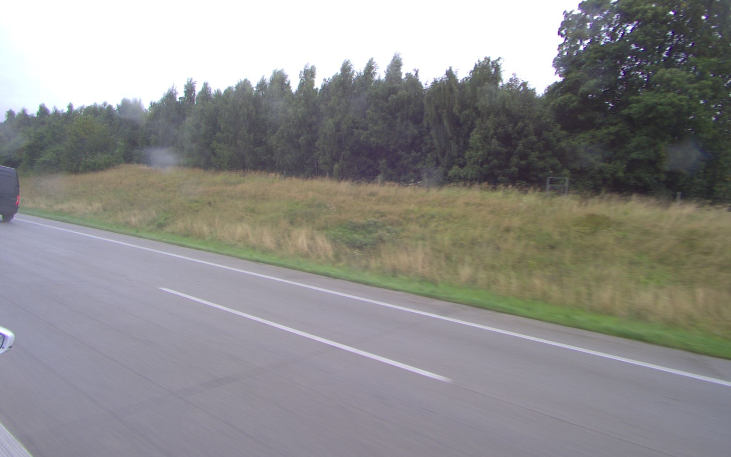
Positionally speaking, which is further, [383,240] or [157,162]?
[157,162]

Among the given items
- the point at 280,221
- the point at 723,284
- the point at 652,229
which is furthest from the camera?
the point at 280,221

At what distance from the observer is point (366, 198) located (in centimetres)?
2607

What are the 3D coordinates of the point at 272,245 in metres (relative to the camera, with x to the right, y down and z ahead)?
(-5.09, 0.32, 20.05)

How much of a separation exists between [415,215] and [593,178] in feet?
61.0

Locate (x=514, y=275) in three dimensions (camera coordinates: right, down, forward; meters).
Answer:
(5.74, 1.37, 14.61)

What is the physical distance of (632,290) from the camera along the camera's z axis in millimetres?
12588

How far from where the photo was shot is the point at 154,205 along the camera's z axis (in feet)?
102

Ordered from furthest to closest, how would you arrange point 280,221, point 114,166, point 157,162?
point 157,162 → point 114,166 → point 280,221

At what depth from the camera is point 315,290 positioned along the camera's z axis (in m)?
10.0

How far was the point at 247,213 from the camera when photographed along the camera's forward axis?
2586 cm

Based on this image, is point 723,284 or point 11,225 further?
point 11,225

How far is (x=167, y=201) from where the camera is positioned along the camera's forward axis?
3156 centimetres

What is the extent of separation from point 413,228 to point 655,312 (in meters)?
10.4

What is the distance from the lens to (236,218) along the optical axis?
2504 cm

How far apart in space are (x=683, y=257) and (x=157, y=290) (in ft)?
57.5

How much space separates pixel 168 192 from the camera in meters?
35.7

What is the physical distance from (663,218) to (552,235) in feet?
20.6

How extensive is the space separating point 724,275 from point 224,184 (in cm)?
3528

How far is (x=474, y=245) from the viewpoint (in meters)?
17.3

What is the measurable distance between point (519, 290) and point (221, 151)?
43726 mm

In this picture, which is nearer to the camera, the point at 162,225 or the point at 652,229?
the point at 652,229

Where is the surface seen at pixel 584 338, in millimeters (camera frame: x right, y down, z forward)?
(4739, 2101, 8194)
